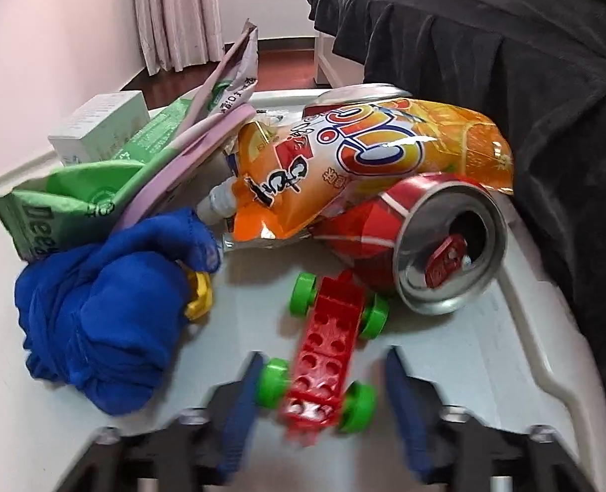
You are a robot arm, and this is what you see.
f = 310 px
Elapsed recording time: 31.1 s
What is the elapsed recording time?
31.1 s
Looking at this photo, what's the depth of pixel (360, 168)? Give it in centimetres. Round it. Don't use digits.
Eleven centimetres
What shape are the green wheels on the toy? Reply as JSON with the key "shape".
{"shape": "round"}
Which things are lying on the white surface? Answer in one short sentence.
There is a toy car, a drink can, a spouted pouch, a bundled blue cloth, a green and pink packet, and a small white box.
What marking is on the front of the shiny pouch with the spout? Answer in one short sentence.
It has large, bold lettering printed across it.
